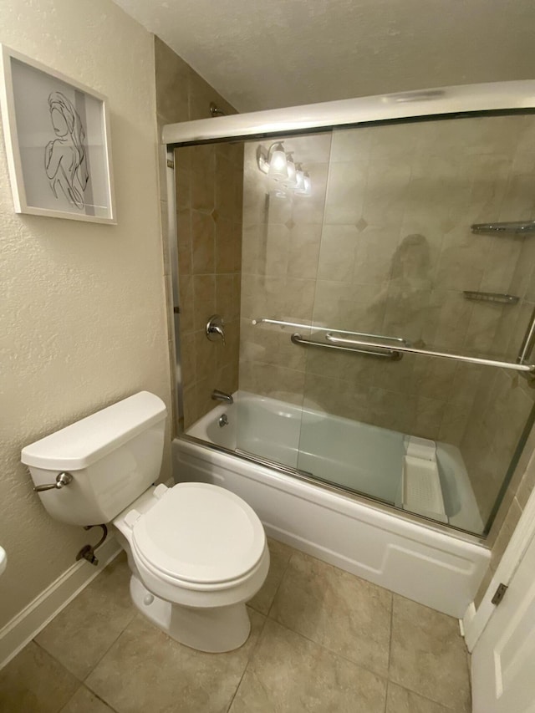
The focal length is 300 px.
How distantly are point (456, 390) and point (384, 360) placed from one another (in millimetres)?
385

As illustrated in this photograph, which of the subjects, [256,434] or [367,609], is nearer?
[367,609]

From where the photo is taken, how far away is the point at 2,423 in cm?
86

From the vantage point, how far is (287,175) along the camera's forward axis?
5.41 ft

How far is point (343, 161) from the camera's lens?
1.47 meters

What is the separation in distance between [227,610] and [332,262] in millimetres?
1622

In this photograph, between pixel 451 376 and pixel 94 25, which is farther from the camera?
pixel 451 376

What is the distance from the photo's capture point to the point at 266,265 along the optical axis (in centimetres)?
189

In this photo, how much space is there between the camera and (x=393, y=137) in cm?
125

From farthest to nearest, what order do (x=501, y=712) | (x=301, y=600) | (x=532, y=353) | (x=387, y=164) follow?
(x=387, y=164) > (x=301, y=600) > (x=532, y=353) > (x=501, y=712)

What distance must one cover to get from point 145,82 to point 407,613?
222 cm

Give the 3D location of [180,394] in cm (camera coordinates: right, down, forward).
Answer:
(-46, 20, 157)

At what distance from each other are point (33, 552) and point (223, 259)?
4.99 ft

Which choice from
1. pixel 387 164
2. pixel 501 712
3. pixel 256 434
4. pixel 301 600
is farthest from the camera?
pixel 256 434

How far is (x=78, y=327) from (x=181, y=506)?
72 cm

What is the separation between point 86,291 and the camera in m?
1.01

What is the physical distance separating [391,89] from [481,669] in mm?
2205

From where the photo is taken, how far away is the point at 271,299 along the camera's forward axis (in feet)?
6.36

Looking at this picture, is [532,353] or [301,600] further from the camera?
[301,600]

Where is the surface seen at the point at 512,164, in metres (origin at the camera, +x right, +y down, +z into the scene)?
(1.04, -0.82, 1.28)

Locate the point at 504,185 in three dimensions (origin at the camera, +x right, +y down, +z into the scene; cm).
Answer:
(104, -75, 132)

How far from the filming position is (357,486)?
1.33 meters

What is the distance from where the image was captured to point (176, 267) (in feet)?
4.48
